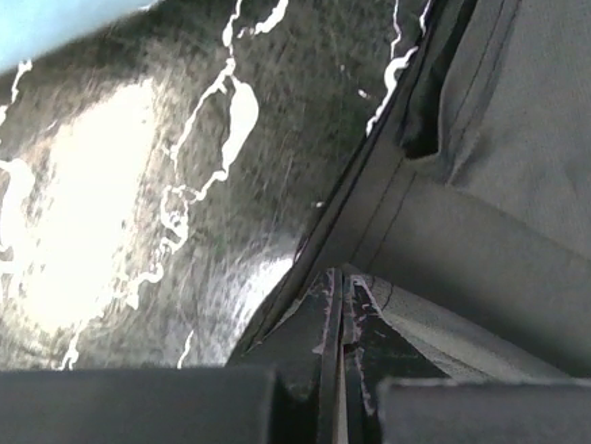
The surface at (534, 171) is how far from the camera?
Roughly 17.6 cm from the viewpoint.
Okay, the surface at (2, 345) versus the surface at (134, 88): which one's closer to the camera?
The surface at (134, 88) is nearer.
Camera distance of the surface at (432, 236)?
It's about 18.2 cm away.
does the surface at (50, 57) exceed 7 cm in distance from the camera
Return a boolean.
true
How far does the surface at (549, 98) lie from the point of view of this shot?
Around 16.8 cm.
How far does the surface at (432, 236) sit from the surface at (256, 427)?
About 14.6 cm, straight-line.
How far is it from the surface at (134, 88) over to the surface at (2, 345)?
I get 10.1 cm.
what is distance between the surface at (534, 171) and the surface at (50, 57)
I get 15.8 cm.
